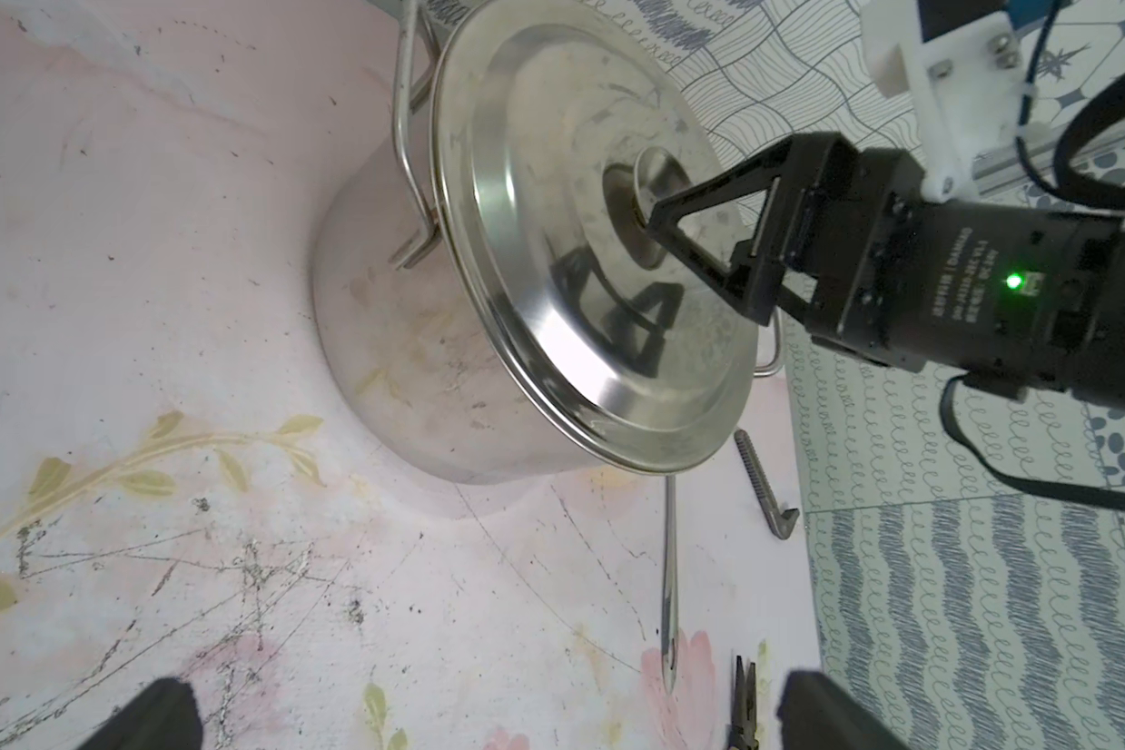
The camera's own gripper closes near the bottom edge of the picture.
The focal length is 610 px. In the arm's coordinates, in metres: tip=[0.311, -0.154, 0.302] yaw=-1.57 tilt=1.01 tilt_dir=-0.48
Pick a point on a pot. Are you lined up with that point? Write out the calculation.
Pot: pixel (527, 345)
Going straight down, the gripper lands at: (151, 654)
Offset right in the picture ≈ 0.102 m
Offset up in the picture ≈ 0.122 m
Picture right, in the arm's axes = (cos(yaw), sin(yaw)) = (cos(-1.57), sin(-1.57)) = (0.001, -1.000)
Picture up, in the arm's axes = (-sin(yaw), cos(yaw)) = (1.000, 0.001)
Move = offset right · picture right + offset up · picture up = 0.102 · (0.001, -1.000) + 0.122 · (1.000, 0.001) = (0.122, -0.102) m
Goal = tip + move = (0.311, -0.154) + (0.122, -0.102) = (0.433, -0.256) m
Length of the move = √(0.122² + (-0.102)²) = 0.159 m
Lined up (within 0.02 m)? 0.159 ≥ 0.02, so no
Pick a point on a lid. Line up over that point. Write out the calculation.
Lid: pixel (623, 345)
Going straight down, the gripper lands at: (151, 654)
Offset right in the picture ≈ 0.156 m
Offset up in the picture ≈ 0.132 m
Picture right, in the arm's axes = (cos(yaw), sin(yaw)) = (cos(-1.57), sin(-1.57)) = (0.001, -1.000)
Picture up, in the arm's axes = (-sin(yaw), cos(yaw)) = (1.000, 0.001)
Move = offset right · picture right + offset up · picture up = 0.156 · (0.001, -1.000) + 0.132 · (1.000, 0.001) = (0.132, -0.156) m
Goal = tip + move = (0.311, -0.154) + (0.132, -0.156) = (0.443, -0.310) m
Length of the move = √(0.132² + (-0.156)²) = 0.204 m
Lined up before the move (within 0.02 m)? 0.204 ≥ 0.02, so no
